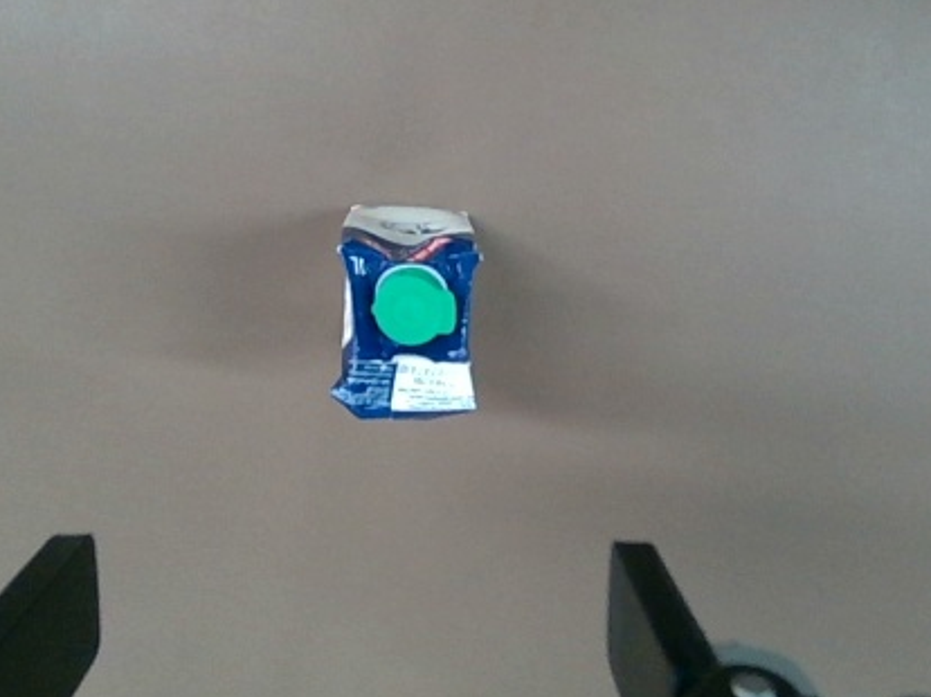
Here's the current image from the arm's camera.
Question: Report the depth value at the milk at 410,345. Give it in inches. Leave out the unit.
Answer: 14.5

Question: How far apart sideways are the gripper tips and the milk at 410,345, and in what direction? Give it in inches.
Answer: 0.3 right

